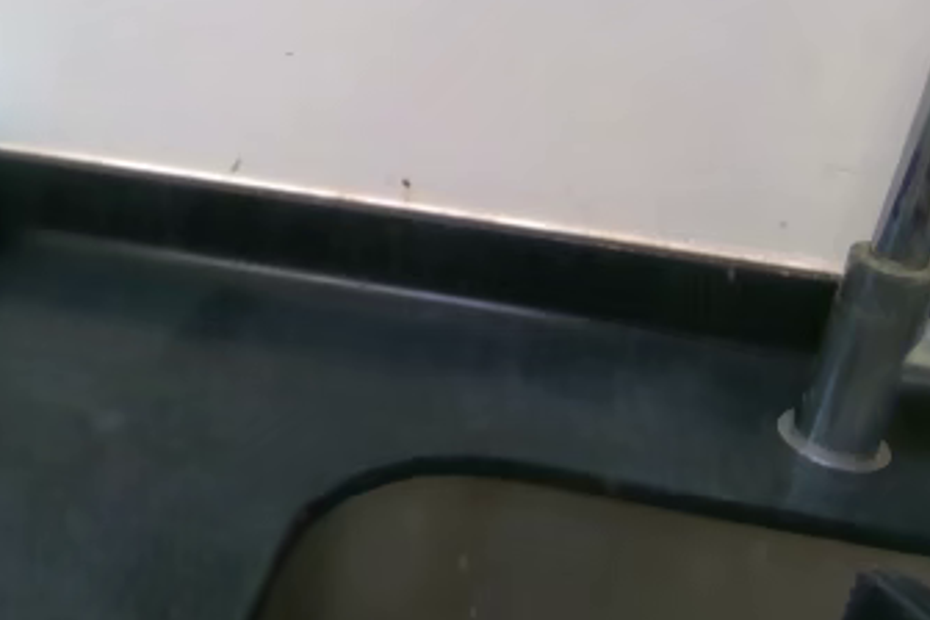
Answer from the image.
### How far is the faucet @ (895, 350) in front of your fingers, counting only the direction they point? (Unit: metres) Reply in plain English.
0.251 m or so.

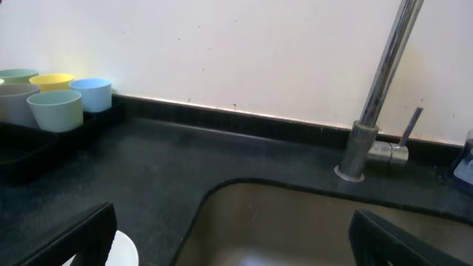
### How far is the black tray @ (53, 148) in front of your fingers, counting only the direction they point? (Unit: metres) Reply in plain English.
0.229 m or so.

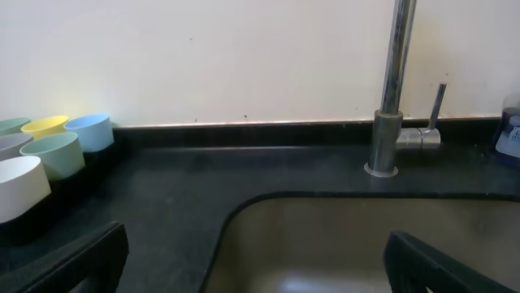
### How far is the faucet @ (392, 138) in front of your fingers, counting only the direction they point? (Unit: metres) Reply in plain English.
0.266 m or so.

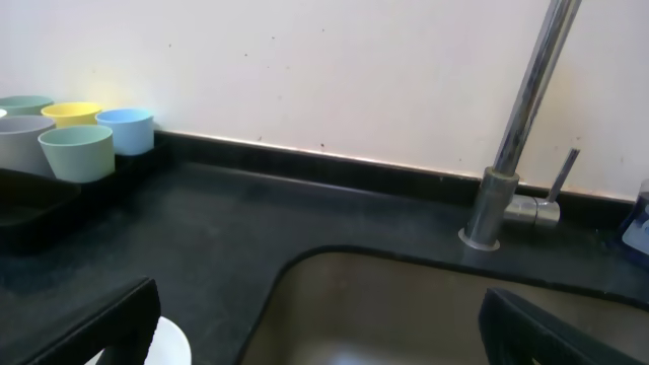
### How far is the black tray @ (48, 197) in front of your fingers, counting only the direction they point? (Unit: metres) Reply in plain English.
0.257 m or so.

